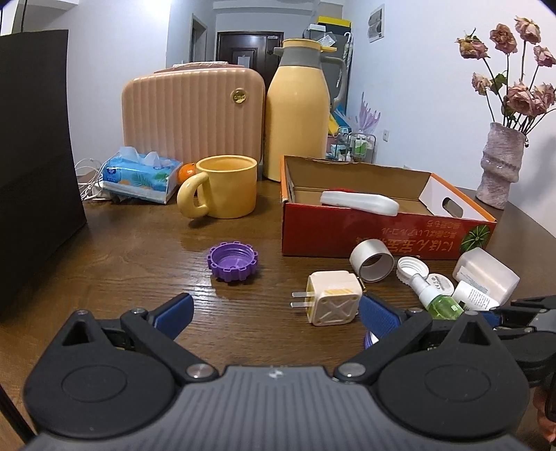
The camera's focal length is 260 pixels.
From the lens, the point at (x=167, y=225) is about 0.366 m away.
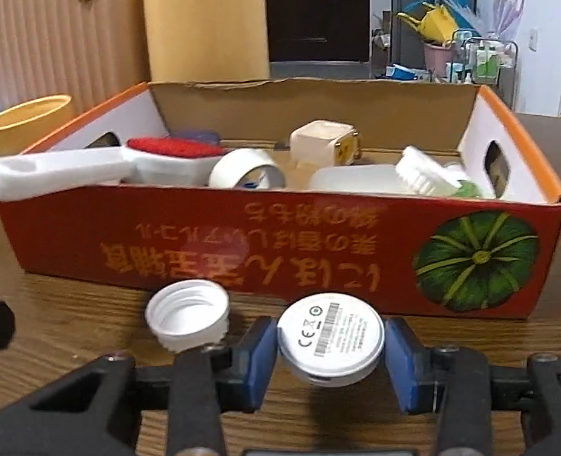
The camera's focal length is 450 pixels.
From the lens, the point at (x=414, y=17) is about 2.484 m away.
